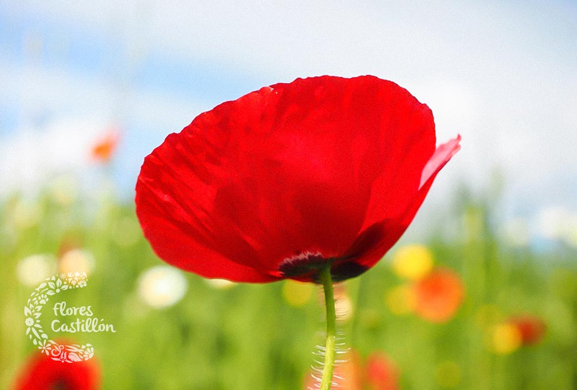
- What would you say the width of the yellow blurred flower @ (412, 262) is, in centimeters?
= 3.7
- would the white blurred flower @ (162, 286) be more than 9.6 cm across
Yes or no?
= no
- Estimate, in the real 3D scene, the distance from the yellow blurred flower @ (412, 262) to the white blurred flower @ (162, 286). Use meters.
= 0.232
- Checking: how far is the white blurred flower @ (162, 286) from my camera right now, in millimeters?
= 890
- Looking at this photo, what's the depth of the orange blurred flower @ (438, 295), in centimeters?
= 83.1
